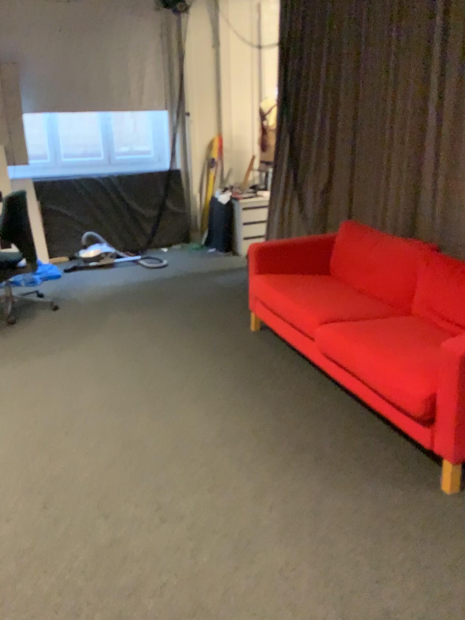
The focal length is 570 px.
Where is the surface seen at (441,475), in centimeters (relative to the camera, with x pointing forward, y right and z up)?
(228, 83, -66)

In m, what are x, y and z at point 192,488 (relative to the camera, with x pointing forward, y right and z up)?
(2.38, -0.17, -0.74)

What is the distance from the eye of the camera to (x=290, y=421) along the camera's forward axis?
2881 millimetres

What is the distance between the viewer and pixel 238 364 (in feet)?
11.6

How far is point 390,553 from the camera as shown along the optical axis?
203 cm

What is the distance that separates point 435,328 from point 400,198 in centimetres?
139

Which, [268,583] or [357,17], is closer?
[268,583]

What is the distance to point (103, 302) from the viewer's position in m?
4.71

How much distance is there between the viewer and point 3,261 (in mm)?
4407

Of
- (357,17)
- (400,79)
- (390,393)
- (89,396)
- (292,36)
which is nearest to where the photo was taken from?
(390,393)

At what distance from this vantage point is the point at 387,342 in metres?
2.71

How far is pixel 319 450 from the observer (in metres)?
2.62

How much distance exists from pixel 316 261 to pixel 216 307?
0.97 m

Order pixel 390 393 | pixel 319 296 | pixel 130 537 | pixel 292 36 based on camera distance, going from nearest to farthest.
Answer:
pixel 130 537 → pixel 390 393 → pixel 319 296 → pixel 292 36

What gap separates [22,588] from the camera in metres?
1.91

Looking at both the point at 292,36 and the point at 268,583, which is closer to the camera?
the point at 268,583

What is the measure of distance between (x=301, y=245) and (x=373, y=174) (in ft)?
2.69

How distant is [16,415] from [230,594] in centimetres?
165

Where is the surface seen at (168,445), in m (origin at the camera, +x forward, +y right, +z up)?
(2.70, -0.30, -0.64)

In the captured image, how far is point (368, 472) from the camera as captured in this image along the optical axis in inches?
96.7

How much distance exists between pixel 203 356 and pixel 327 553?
5.95 ft

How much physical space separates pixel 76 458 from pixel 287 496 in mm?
985

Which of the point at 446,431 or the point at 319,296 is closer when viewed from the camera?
the point at 446,431
